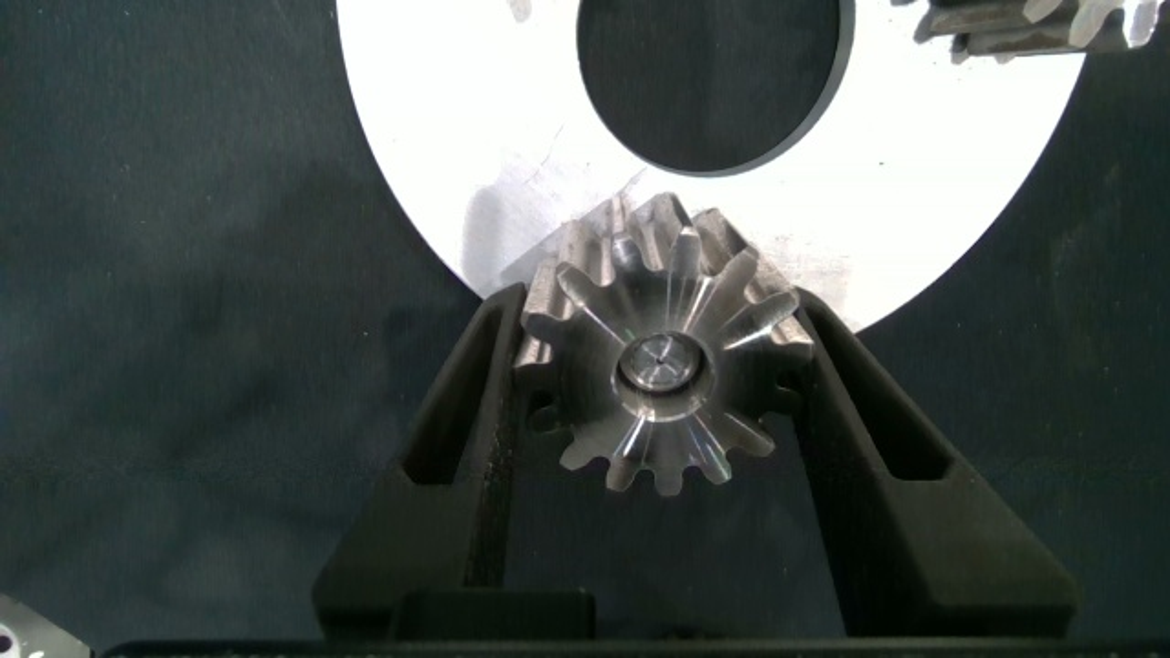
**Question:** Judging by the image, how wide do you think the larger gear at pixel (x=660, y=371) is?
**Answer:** 4.8 cm

